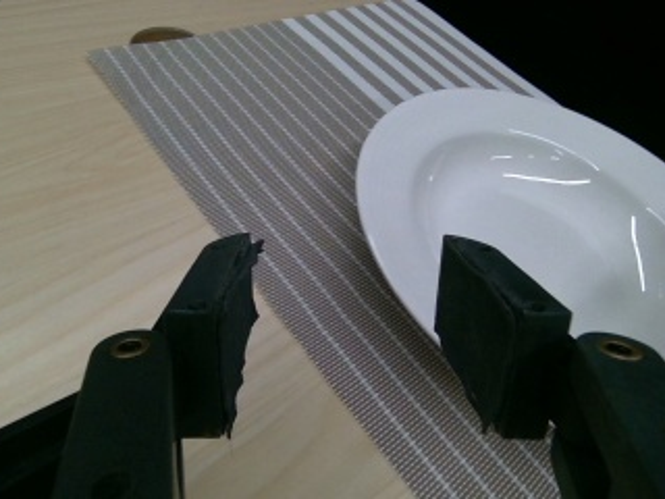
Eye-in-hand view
The spot at pixel (643, 215) and the spot at pixel (7, 152): which of them is farther from the lens?
The spot at pixel (643, 215).
Please tell me the depth of the spot at pixel (242, 200) as seen from the camera.
24 cm.
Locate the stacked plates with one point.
I don't see the stacked plates anywhere in the frame.
Is there a grey striped placemat in view? Answer yes or no.
Yes.
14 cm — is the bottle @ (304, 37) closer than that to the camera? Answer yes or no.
There isn't a bottle in this view.
